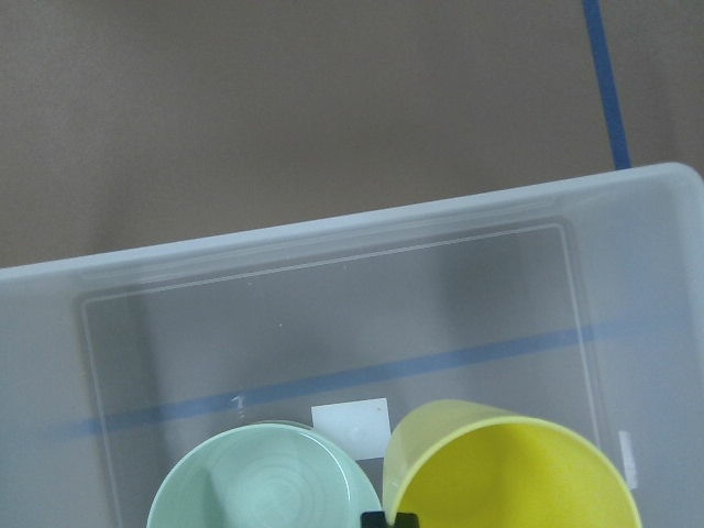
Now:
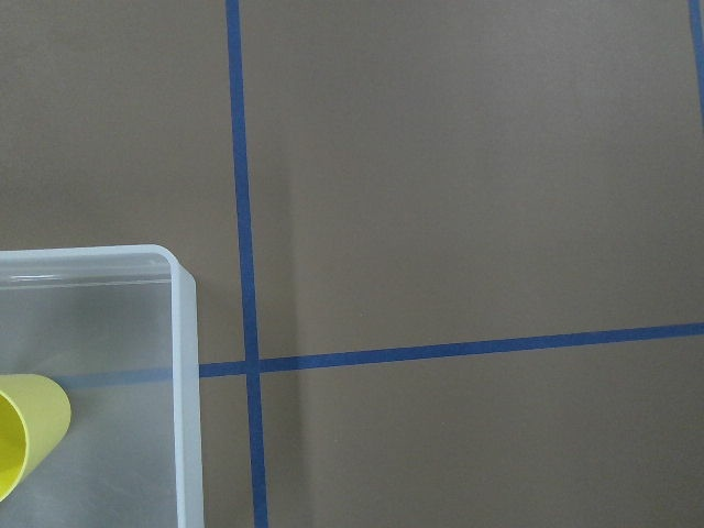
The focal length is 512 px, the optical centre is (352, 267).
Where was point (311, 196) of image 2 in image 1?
[694, 101]
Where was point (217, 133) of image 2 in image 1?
[571, 36]
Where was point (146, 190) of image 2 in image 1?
[498, 119]
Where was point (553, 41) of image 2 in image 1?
out of view
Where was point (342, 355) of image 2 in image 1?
out of view
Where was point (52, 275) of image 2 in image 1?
[410, 235]
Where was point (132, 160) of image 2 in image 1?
[476, 83]
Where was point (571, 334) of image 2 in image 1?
out of view
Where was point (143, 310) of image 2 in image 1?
[515, 266]
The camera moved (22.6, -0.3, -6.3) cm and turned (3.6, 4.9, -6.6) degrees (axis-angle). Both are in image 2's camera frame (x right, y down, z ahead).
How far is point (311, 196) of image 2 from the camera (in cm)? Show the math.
In image 1: (694, 101)
Lens distortion: small
Corrected for the turn = (694, 101) rotated by (-3.6, -4.9, 6.6) degrees = (643, 178)
Parallax in x = 643 - 311 = 332 px
Pixels from centre = 643 - 352 = 291 px
Depth = (focal length * move right - pixels from centre * move ahead) / parallax = (512 * 22.6 - 291 * (-6.3)) / 332 = (11571.2 - (-1833.3)) / 332 = 13404.5 / 332 = 40.4 cm
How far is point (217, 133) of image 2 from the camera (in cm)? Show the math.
In image 1: (571, 36)
Lens distortion: small
Corrected for the turn = (571, 36) rotated by (-3.6, -4.9, 6.6) degrees = (538, 103)
Parallax in x = 538 - 217 = 321 px
Pixels from centre = 538 - 352 = 186 px
Depth = (focal length * move right - pixels from centre * move ahead) / parallax = (512 * 22.6 - 186 * (-6.3)) / 321 = (11571.2 - (-1171.8)) / 321 = 12743 / 321 = 39.7 cm
